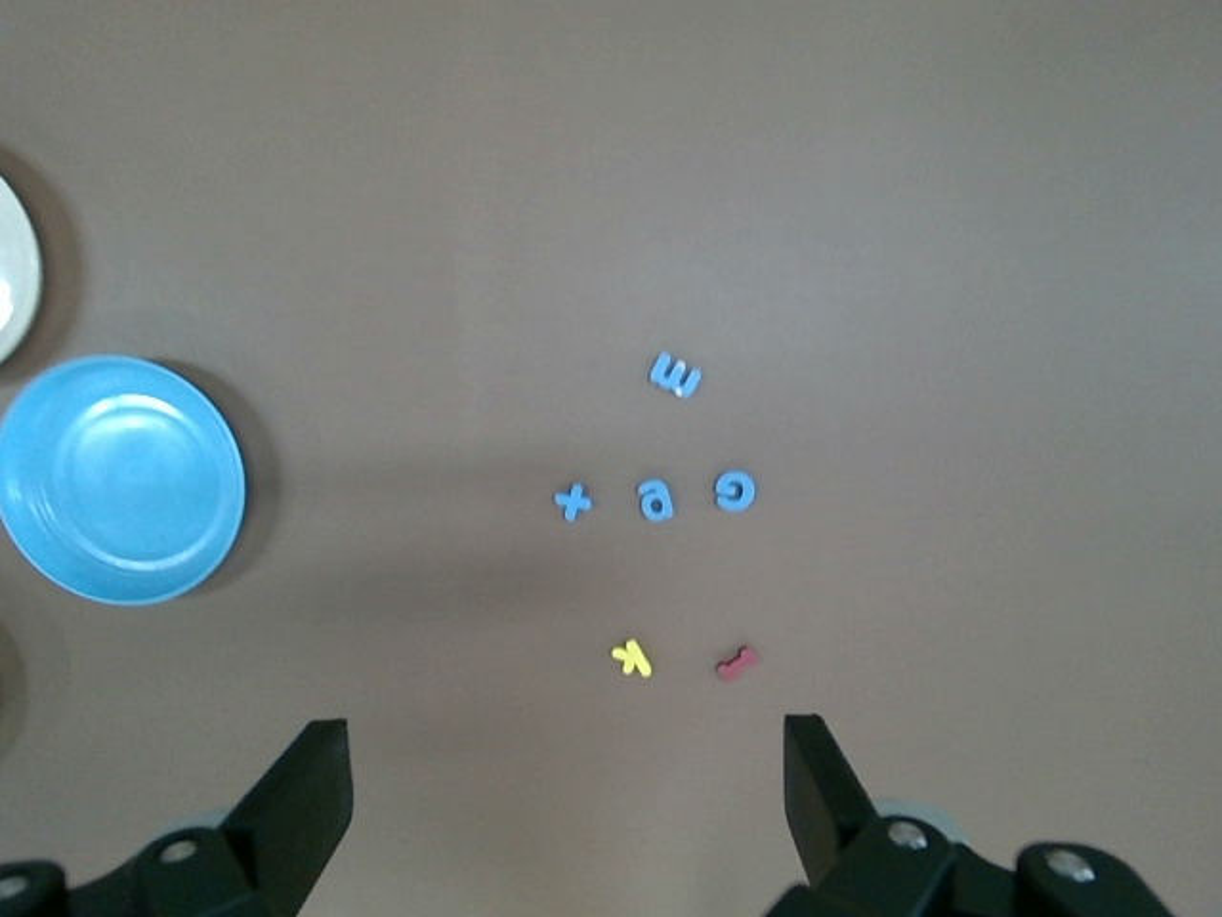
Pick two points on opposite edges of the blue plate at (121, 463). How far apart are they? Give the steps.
Actual span ≈ 19.5 cm
Edges: (122, 358), (122, 602)
Span in pixels = 602 − 358 = 244 px
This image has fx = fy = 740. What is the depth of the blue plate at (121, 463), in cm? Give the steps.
Depth = focal length × actual span ÷ span in pixels = 740 × 19.5 ÷ 244 = 59.1 cm
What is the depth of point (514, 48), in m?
0.558
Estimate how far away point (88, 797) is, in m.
0.636
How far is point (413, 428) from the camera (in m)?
0.595
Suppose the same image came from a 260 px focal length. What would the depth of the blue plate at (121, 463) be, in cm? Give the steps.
Depth = focal length × actual span ÷ span in pixels = 260 × 19.5 ÷ 244 = 20.8 cm
